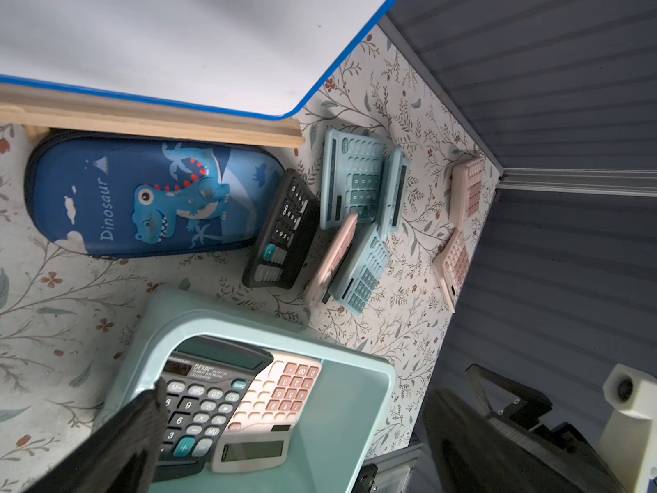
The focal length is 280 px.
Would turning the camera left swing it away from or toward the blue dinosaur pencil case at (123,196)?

toward

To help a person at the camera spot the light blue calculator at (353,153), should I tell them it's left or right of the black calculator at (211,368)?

right

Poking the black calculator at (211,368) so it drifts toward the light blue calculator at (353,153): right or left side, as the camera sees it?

left

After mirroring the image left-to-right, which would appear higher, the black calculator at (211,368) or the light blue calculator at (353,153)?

the light blue calculator

